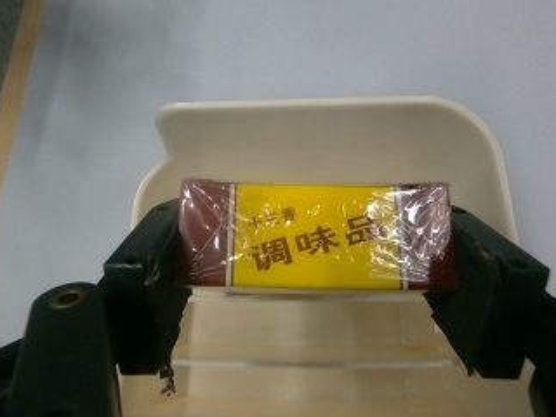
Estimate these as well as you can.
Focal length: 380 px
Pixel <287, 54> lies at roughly 25.4 cm from the camera.
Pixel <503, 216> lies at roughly 12.6 cm from the camera.
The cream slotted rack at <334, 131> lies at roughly 14.9 cm from the camera.
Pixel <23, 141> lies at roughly 23.9 cm from the camera.
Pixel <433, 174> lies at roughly 15.4 cm from the camera.
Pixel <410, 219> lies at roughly 8.1 cm from the camera.
